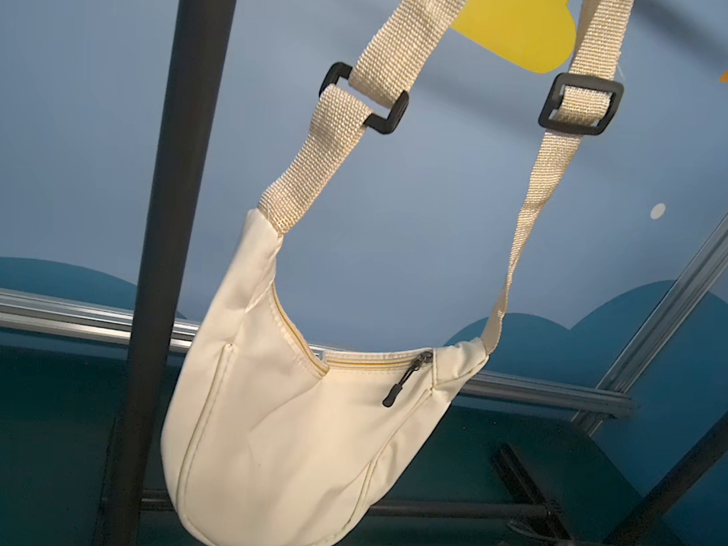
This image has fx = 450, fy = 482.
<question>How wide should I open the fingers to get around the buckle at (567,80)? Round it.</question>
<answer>3 cm.</answer>
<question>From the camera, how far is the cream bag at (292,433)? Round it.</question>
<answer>30 cm.</answer>
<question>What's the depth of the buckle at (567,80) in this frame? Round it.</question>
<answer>22 cm.</answer>
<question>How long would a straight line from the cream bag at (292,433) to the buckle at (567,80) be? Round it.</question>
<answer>24 cm.</answer>
